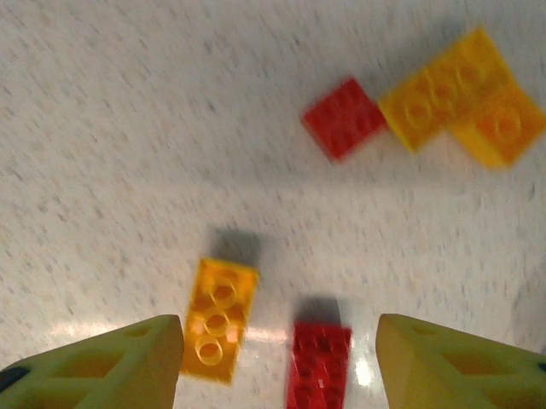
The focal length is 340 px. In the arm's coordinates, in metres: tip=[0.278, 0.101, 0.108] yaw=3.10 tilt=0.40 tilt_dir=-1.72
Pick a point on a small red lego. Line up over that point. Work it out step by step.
Small red lego: at (345, 117)
Going straight down, the gripper lands at: (271, 258)
Gap right in the picture ≈ 0.039 m
Gap up in the picture ≈ 0.076 m
Picture right, in the arm's axes = (cos(yaw), sin(yaw)) = (cos(3.10), sin(3.10)) = (-0.999, 0.042)
Picture up, in the arm's axes = (-sin(yaw), cos(yaw)) = (-0.042, -0.999)
Move = gap right × picture right + gap up × picture up = 0.039 × (-0.999, 0.042) + 0.076 × (-0.042, -0.999) = (-0.042, -0.074) m
Goal = tip + move = (0.278, 0.101) + (-0.042, -0.074) = (0.236, 0.027) m
Length of the move = √((-0.042)² + (-0.074)²) = 0.085 m
Lined up already (within 0.02 m)? 0.085 ≥ 0.02, so no
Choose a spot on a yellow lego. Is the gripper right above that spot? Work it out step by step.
Yellow lego: at (226, 285)
Going straight down, the gripper lands at: (271, 258)
Gap right in the picture ≈ -0.024 m
Gap up in the picture ≈ -0.009 m
Picture right, in the arm's axes = (cos(yaw), sin(yaw)) = (cos(3.10), sin(3.10)) = (-0.999, 0.042)
Picture up, in the arm's axes = (-sin(yaw), cos(yaw)) = (-0.042, -0.999)
Move = gap right × picture right + gap up × picture up = -0.024 × (-0.999, 0.042) + (-0.009) × (-0.042, -0.999) = (0.024, 0.008) m
Goal = tip + move = (0.278, 0.101) + (0.024, 0.008) = (0.302, 0.109) m
Length of the move = √(0.024² + 0.008²) = 0.025 m
Lined up (within 0.02 m)? 0.025 ≥ 0.02, so no
